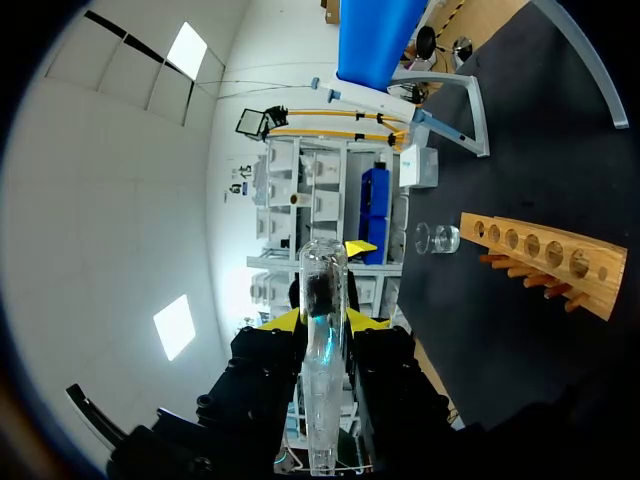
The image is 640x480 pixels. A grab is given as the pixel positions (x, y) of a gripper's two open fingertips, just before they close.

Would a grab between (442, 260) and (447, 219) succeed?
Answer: No

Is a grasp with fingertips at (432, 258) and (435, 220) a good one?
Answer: Yes

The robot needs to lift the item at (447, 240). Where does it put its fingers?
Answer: [[431, 258], [433, 218]]

